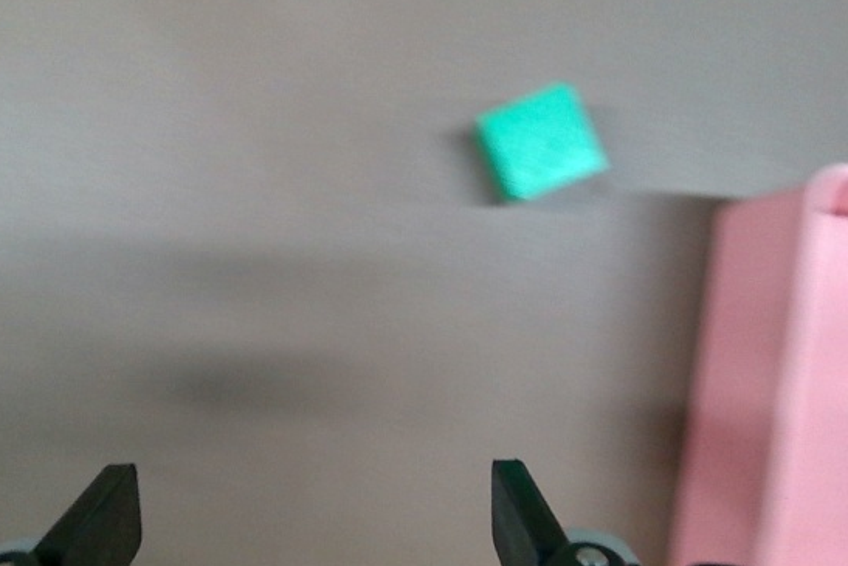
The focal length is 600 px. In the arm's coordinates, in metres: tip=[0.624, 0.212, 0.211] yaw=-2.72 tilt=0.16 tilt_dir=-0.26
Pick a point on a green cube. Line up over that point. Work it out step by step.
Green cube: pixel (540, 141)
Where the gripper would land: (378, 345)
Gap right in the image ~ 0.090 m
Gap up in the image ~ 0.114 m
Image right, in the arm's axes = (cos(yaw), sin(yaw)) = (cos(-2.72), sin(-2.72)) = (-0.912, -0.409)
Image up, in the arm's axes = (-sin(yaw), cos(yaw)) = (0.409, -0.912)
Move = gap right * image right + gap up * image up = 0.090 * (-0.912, -0.409) + 0.114 * (0.409, -0.912) = (-0.035, -0.141) m
New position = tip + move = (0.624, 0.212) + (-0.035, -0.141) = (0.589, 0.071) m
Distance to move = sqrt((-0.035)**2 + (-0.141)**2) = 0.145 m
Lined up to begin with (within 0.02 m)? 0.145 >= 0.02, so no
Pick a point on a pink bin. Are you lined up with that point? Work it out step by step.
Pink bin: pixel (763, 483)
Where the gripper would land: (378, 345)
Gap right in the image ~ 0.183 m
Gap up in the image ~ -0.049 m
Image right, in the arm's axes = (cos(yaw), sin(yaw)) = (cos(-2.72), sin(-2.72)) = (-0.912, -0.409)
Image up, in the arm's axes = (-sin(yaw), cos(yaw)) = (0.409, -0.912)
Move = gap right * image right + gap up * image up = 0.183 * (-0.912, -0.409) + (-0.049) * (0.409, -0.912) = (-0.187, -0.030) m
New position = tip + move = (0.624, 0.212) + (-0.187, -0.030) = (0.437, 0.182) m
Distance to move = sqrt((-0.187)**2 + (-0.030)**2) = 0.189 m
Lined up (within 0.02 m)? 0.189 >= 0.02, so no
